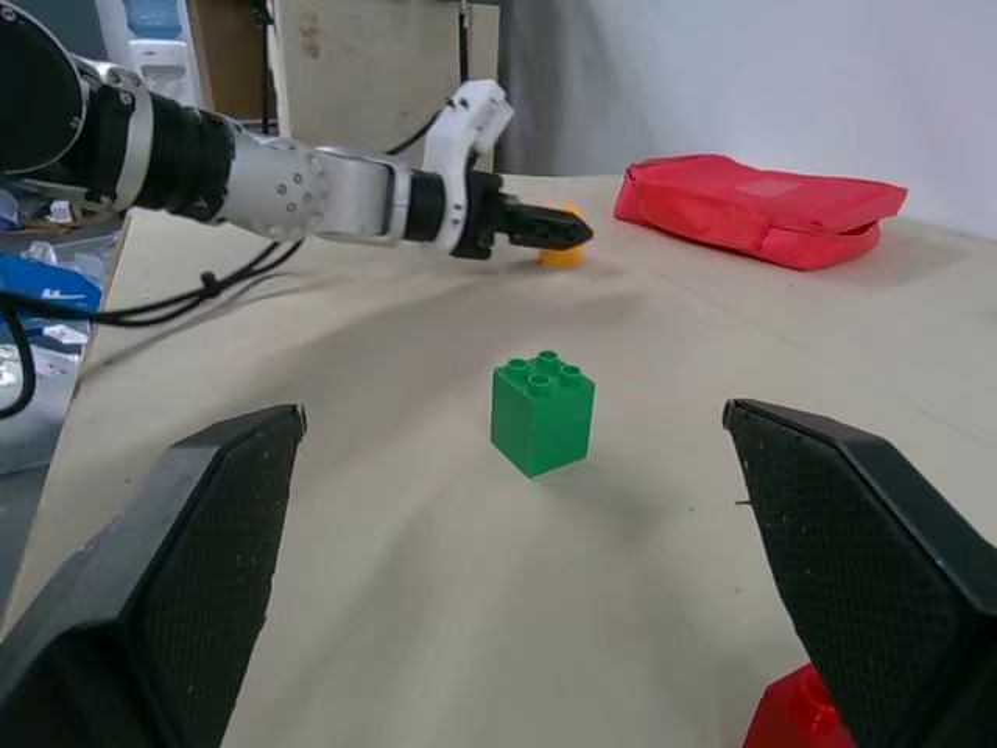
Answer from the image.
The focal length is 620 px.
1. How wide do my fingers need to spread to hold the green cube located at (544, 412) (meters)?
0.044
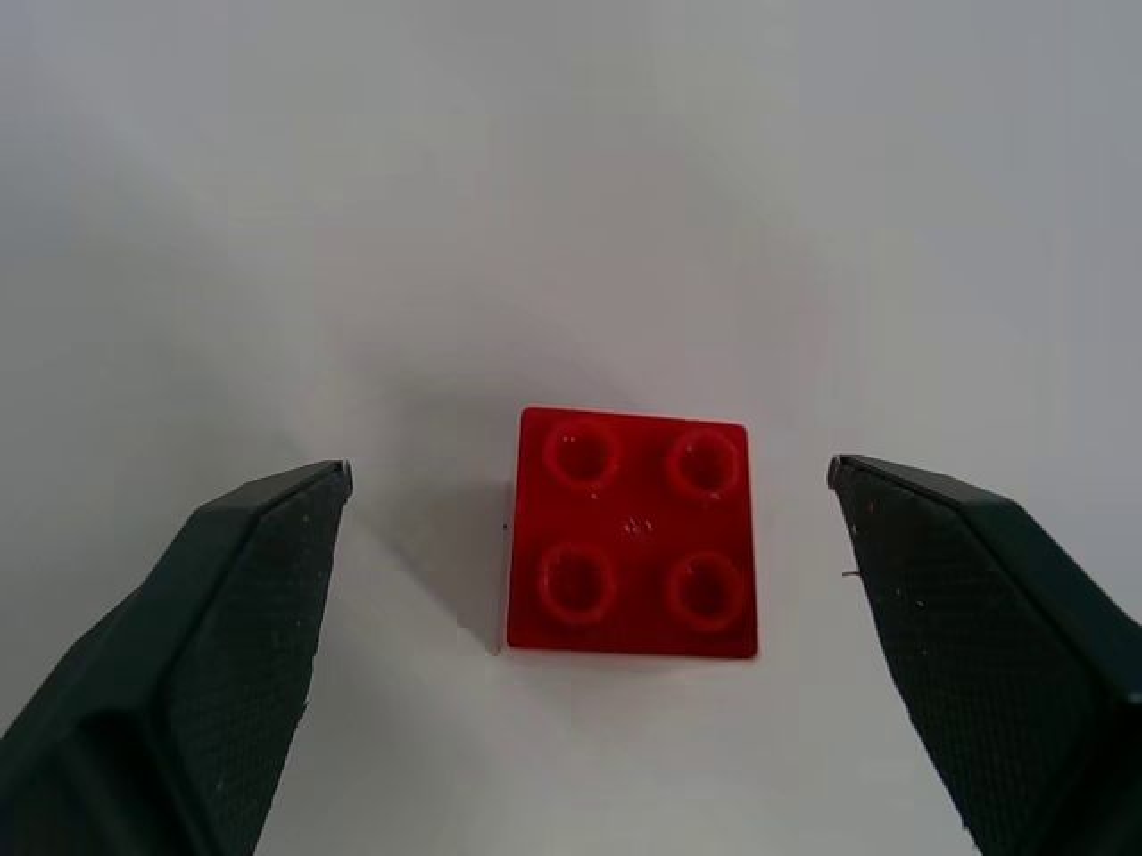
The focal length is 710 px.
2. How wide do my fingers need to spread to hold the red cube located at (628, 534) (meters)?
0.033
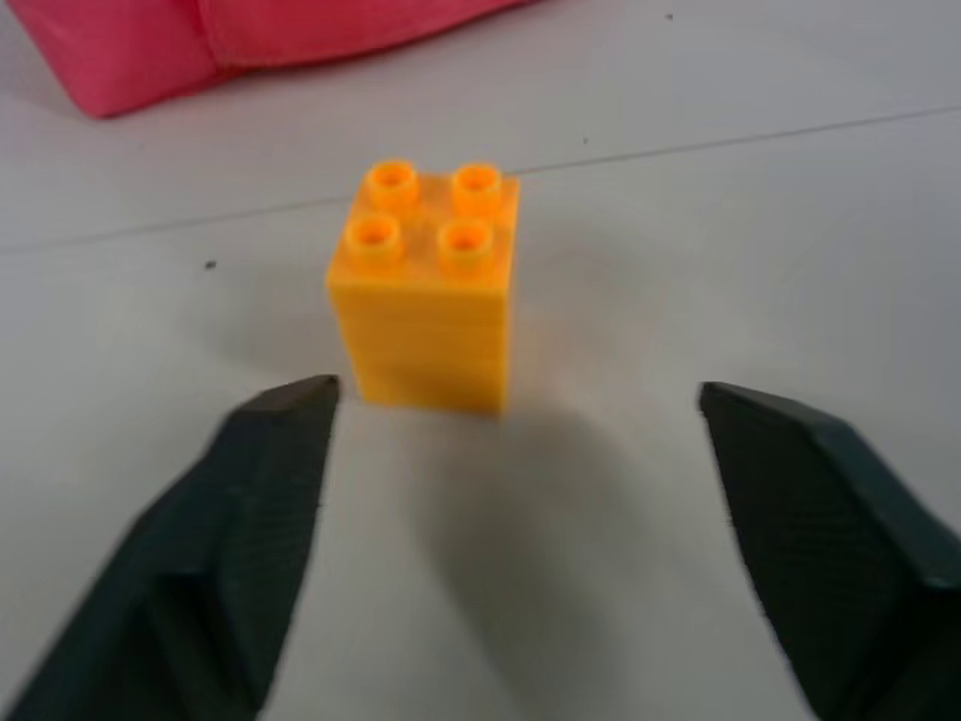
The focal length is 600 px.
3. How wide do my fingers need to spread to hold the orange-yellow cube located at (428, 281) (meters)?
0.034
